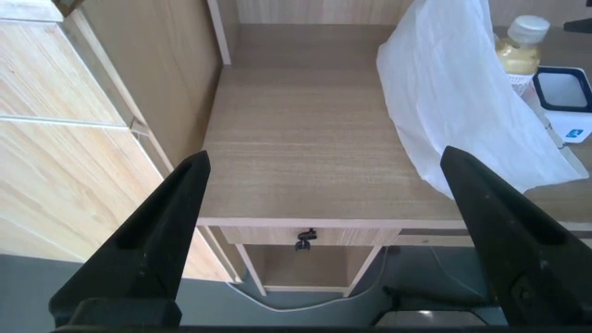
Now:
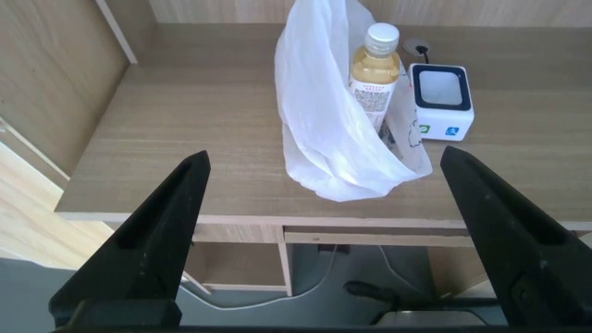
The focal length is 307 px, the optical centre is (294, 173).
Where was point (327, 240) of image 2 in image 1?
[434, 242]
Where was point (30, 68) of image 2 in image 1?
[163, 71]
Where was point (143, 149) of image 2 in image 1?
[261, 152]
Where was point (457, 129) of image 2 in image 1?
[581, 131]
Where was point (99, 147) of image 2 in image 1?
[215, 150]
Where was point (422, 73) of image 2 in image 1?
[540, 75]
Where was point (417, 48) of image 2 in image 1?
hidden
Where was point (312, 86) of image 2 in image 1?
[464, 89]
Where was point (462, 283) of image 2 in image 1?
hidden
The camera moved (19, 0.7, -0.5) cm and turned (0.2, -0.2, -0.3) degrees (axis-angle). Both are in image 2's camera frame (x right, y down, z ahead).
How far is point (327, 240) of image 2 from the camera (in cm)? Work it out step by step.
In image 1: (434, 242)
Lens distortion: small
Corrected for the turn = (434, 242) rotated by (-0.2, 0.2, 0.3) degrees = (435, 244)
Shift in x = 435 − 327 = 108 px
Pixels from centre = 435 − 294 = 141 px
Depth = (focal length × move right − pixels from centre × move ahead) ÷ shift = (307 × 19 − 141 × (-0.5)) ÷ 108 = (5833 − (-70.5)) ÷ 108 = 5903.5 ÷ 108 = 54.7 cm
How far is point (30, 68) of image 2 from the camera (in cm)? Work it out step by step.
In image 1: (163, 71)
Lens distortion: small
Corrected for the turn = (163, 71) rotated by (-0.2, 0.2, 0.3) degrees = (165, 72)
Shift in x = 165 − 30 = 135 px
Pixels from centre = 165 − 294 = -129 px
Depth = (focal length × move right − pixels from centre × move ahead) ÷ shift = (307 × 19 − (-129) × (-0.5)) ÷ 135 = (5833 − 64.5) ÷ 135 = 5768.5 ÷ 135 = 42.7 cm
